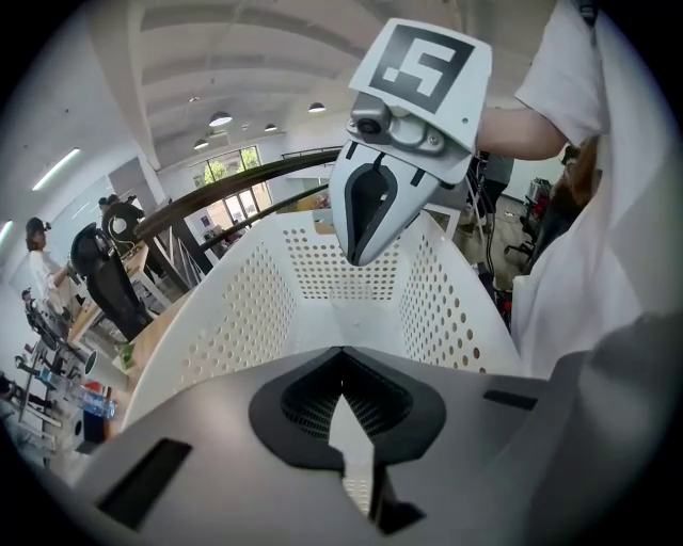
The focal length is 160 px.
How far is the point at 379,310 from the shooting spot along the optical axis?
0.347 metres

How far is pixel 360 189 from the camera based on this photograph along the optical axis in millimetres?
144

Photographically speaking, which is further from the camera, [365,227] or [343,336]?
[343,336]

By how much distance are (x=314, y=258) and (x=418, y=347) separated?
235 millimetres

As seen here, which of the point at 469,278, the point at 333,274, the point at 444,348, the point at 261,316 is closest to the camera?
the point at 469,278

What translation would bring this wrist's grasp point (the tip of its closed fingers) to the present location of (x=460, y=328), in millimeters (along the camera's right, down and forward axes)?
(112, 6, 21)

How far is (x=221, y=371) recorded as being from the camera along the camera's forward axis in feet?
0.492

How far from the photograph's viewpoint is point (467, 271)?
124mm

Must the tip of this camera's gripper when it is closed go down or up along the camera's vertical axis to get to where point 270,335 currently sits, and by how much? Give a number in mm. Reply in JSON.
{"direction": "down", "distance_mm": 68}

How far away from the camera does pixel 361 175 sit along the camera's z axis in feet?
0.436

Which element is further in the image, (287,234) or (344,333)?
(344,333)

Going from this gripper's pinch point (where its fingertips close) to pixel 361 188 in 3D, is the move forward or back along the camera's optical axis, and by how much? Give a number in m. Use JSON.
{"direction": "forward", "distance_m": 0.034}

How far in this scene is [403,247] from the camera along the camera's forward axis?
0.860ft

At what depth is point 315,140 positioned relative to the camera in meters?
5.099

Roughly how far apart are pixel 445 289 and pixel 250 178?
0.915 meters

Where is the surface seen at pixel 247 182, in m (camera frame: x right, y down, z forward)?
(-0.463, -0.439, 0.694)

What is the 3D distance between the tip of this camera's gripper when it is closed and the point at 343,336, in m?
0.236

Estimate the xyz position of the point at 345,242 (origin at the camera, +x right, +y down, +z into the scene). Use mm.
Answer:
(6, -25, 147)

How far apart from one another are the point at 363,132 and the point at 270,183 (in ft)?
21.762

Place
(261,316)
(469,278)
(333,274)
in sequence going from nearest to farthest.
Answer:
(469,278) < (261,316) < (333,274)

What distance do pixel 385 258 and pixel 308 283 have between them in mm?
167

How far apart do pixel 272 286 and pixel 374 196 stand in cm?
23.1

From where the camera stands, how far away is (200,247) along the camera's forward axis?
23.66 inches

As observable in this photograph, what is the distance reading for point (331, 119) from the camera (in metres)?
4.496

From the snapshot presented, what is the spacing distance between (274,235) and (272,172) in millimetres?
727

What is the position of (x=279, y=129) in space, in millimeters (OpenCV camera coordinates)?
(-2351, -5544, 4960)

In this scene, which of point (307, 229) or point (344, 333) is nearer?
point (307, 229)
